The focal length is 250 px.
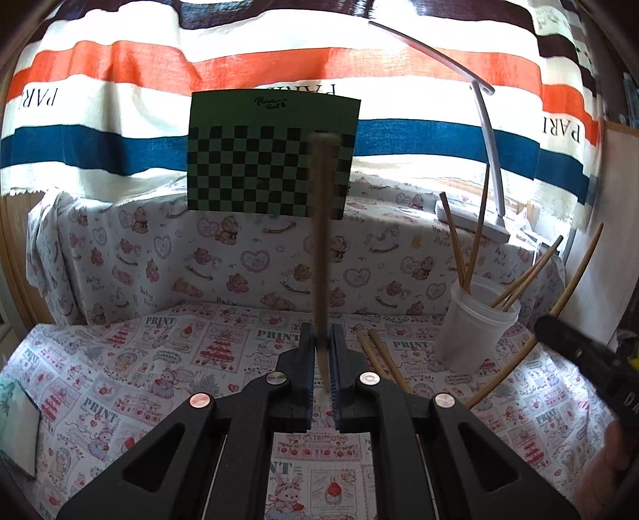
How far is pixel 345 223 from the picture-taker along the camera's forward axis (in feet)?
0.940

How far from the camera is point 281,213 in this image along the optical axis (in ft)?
0.836

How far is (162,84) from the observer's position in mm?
199

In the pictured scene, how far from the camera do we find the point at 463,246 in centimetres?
31.3

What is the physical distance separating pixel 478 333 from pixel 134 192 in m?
0.473

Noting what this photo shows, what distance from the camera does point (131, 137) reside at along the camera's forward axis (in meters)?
0.220

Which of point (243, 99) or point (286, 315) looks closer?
point (243, 99)

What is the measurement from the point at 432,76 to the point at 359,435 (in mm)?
496

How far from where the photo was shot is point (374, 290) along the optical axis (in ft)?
1.102

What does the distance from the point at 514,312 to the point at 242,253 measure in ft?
1.087

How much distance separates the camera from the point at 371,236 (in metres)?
0.298

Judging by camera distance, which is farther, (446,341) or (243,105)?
(446,341)

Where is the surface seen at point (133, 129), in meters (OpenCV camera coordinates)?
(-0.240, -0.180, 0.214)

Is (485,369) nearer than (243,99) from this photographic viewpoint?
No

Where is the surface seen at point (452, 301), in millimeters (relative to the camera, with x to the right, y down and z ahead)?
(160, 40, 260)

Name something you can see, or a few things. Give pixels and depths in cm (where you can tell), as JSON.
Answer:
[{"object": "thin wooden chopstick", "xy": [322, 240]}, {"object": "white plastic jar", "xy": [475, 324], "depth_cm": 22.3}]

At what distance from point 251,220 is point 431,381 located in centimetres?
28.7

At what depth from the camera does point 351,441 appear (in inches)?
6.95
